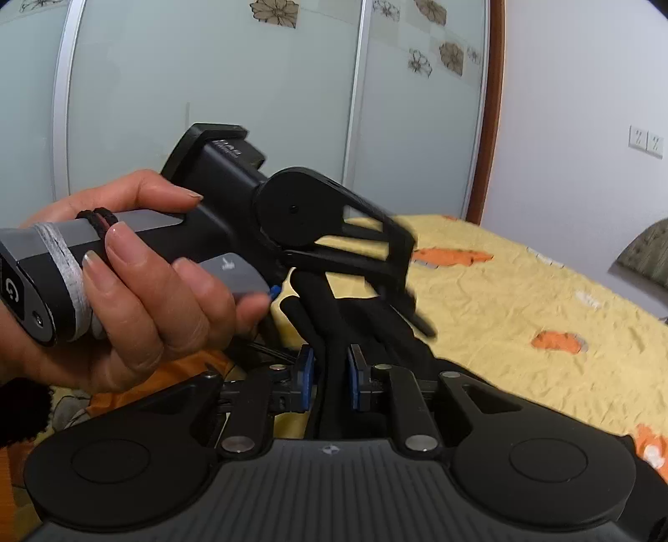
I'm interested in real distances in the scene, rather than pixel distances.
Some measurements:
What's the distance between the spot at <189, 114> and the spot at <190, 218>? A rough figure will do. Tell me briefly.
About 603mm, straight-line.
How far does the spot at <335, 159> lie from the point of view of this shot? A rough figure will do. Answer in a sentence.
I'd estimate 861mm.
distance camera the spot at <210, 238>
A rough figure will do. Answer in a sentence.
That's 142mm.
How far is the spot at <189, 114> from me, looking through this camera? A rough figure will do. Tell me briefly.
Depth: 571mm.
